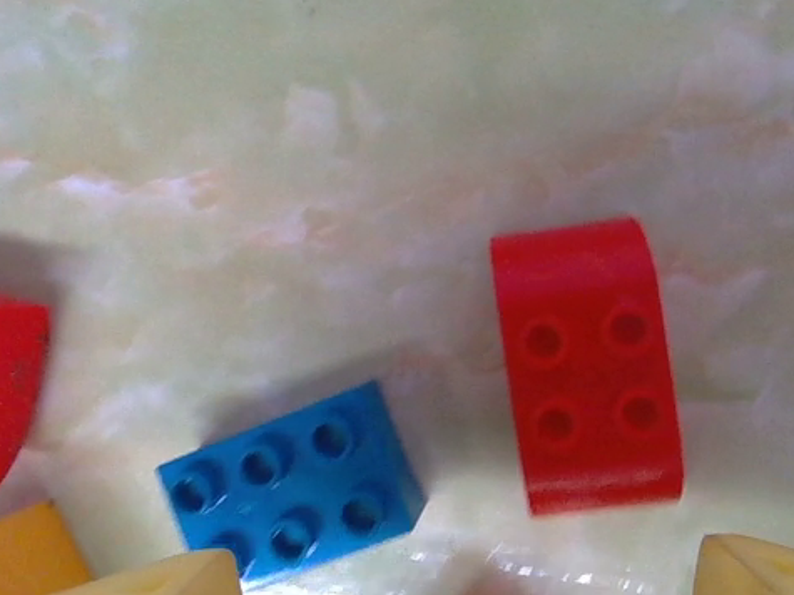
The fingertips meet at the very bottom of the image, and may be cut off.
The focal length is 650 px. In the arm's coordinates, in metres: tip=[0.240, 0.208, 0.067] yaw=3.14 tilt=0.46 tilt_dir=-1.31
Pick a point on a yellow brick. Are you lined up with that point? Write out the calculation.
Yellow brick: at (20, 559)
Going straight down, the gripper lands at: (497, 479)
Error right in the picture: about -0.106 m
Error up in the picture: about -0.014 m
Picture right, in the arm's axes = (cos(yaw), sin(yaw)) = (cos(3.14), sin(3.14)) = (-1.000, 0.002)
Picture up, in the arm's axes = (-sin(yaw), cos(yaw)) = (-0.002, -1.000)
Move = error right * picture right + error up * picture up = -0.106 * (-1.000, 0.002) + (-0.014) * (-0.002, -1.000) = (0.106, 0.014) m
Target = tip + move = (0.240, 0.208) + (0.106, 0.014) = (0.346, 0.222) m
Distance to move = sqrt(0.106^2 + 0.014^2) = 0.107 m
Lined up (within 0.02 m)? 0.107 >= 0.02, so no
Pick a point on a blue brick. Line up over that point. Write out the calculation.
Blue brick: at (313, 485)
Going straight down, the gripper lands at: (497, 479)
Error right in the picture: about -0.036 m
Error up in the picture: about 0.004 m
Picture right, in the arm's axes = (cos(yaw), sin(yaw)) = (cos(3.14), sin(3.14)) = (-1.000, 0.002)
Picture up, in the arm's axes = (-sin(yaw), cos(yaw)) = (-0.002, -1.000)
Move = error right * picture right + error up * picture up = -0.036 * (-1.000, 0.002) + 0.004 * (-0.002, -1.000) = (0.036, -0.004) m
Target = tip + move = (0.240, 0.208) + (0.036, -0.004) = (0.276, 0.204) m
Distance to move = sqrt(0.036^2 + (-0.004)^2) = 0.036 m
Lined up already (within 0.02 m)? 0.036 >= 0.02, so no
